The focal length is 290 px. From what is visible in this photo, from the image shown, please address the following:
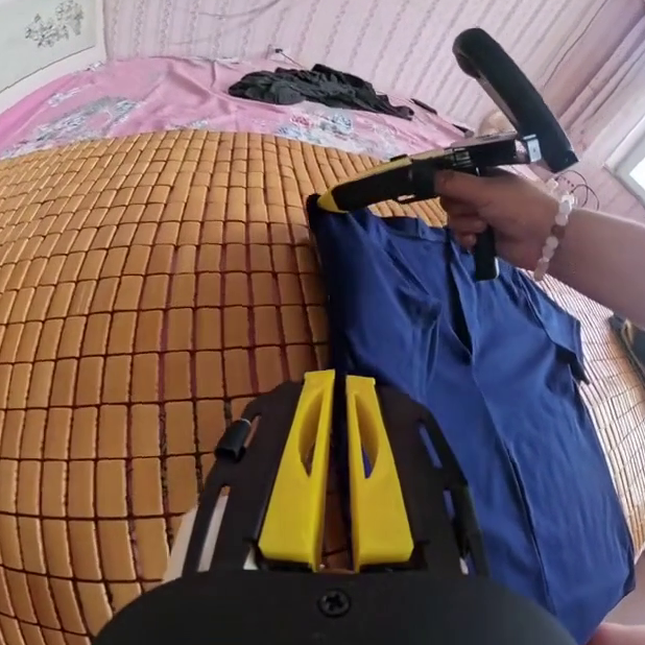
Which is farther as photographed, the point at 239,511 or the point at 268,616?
the point at 239,511

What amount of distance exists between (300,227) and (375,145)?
50.2 cm

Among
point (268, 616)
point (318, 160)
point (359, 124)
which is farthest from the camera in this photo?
point (359, 124)

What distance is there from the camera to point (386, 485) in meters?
0.068

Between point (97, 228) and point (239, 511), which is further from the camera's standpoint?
point (97, 228)

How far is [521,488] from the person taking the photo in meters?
0.251

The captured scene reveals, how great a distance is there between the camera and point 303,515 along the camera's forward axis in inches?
2.43

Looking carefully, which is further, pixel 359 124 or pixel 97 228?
pixel 359 124

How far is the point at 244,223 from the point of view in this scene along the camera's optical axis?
374 millimetres

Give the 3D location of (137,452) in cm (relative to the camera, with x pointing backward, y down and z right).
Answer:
(-19.0, 9.5, -14.8)

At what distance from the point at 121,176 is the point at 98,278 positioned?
0.227 metres

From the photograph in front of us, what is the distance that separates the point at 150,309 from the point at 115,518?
189 mm

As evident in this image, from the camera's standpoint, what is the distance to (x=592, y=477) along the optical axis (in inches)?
11.57

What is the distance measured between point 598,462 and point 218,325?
1.970 ft

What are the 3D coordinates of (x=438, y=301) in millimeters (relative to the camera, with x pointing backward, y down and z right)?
(-384, -32, 157)

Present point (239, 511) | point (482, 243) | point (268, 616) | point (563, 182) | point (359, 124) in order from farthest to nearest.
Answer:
1. point (563, 182)
2. point (359, 124)
3. point (482, 243)
4. point (239, 511)
5. point (268, 616)

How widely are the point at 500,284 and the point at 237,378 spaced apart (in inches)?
18.83

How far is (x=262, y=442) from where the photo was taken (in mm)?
84

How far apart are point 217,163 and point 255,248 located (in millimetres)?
237

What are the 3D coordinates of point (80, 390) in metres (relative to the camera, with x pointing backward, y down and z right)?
(-0.203, 0.049, -0.212)

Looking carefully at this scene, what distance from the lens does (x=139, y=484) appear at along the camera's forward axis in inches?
6.92

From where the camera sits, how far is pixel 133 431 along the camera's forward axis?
0.199 meters

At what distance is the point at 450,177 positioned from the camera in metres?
0.226
